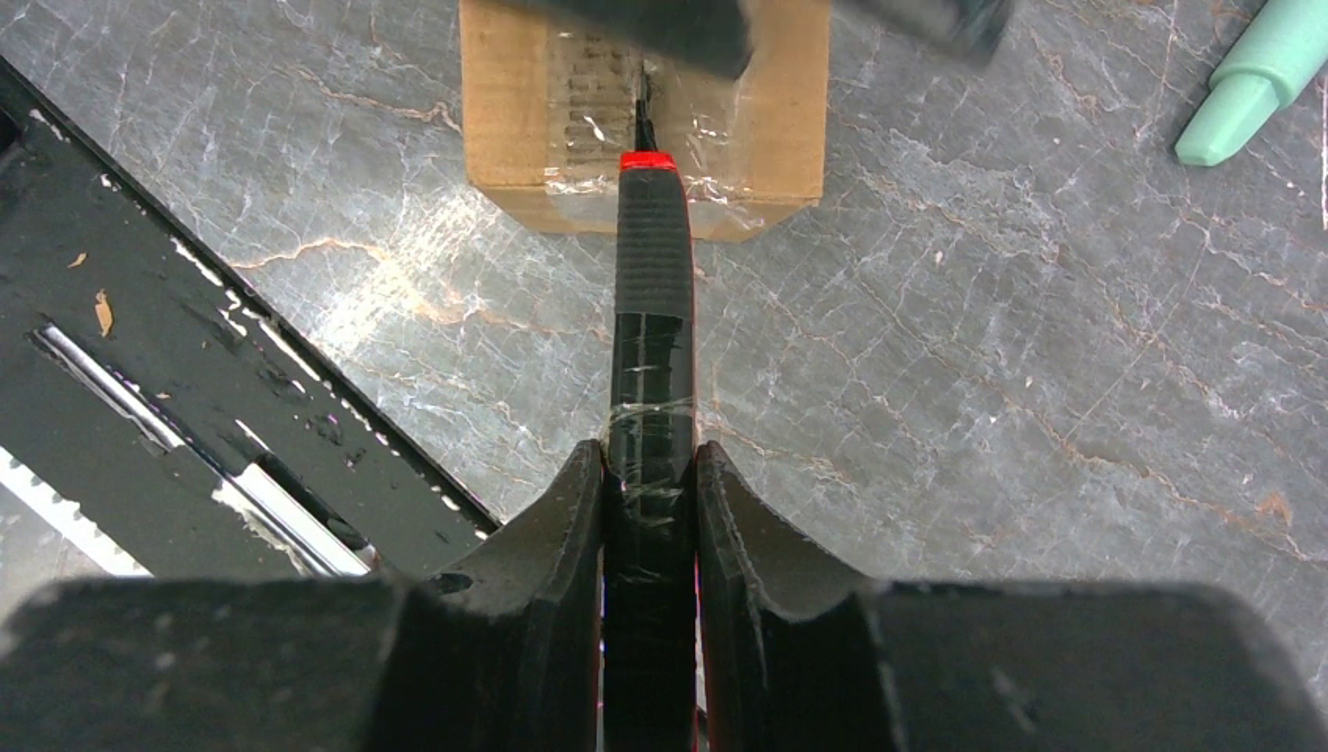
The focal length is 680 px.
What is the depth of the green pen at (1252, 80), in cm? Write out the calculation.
Physical size ≈ 3.1 cm
Opposite edges: (1225, 59), (1286, 106)
Size in the image = √((1286 - 1225)² + (106 - 59)²) = 77 px
Distance = focal length × physical size / size in the image = 680 × 3.1 / 77 = 27.4 cm
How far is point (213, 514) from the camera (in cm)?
29.3
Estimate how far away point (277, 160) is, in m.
0.28
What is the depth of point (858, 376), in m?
0.31
